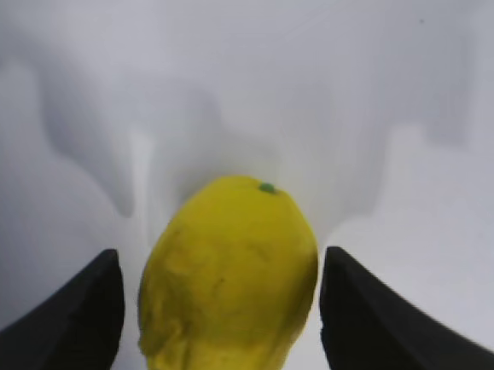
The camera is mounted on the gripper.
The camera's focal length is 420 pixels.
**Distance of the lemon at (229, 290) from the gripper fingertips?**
2.6cm

